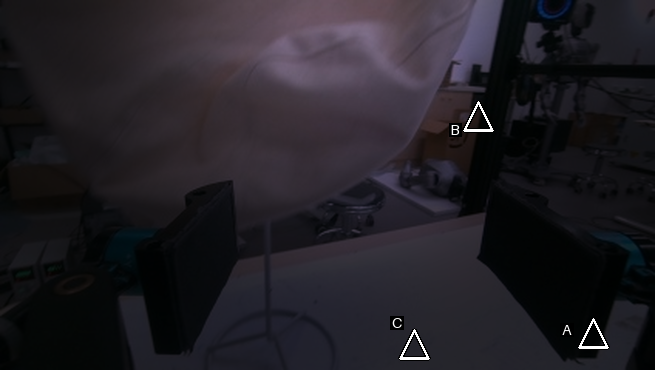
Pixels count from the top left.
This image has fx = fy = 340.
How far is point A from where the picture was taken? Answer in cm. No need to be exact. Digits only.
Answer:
7
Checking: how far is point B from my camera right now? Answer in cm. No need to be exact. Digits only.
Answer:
320
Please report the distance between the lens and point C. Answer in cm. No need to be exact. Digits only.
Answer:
39
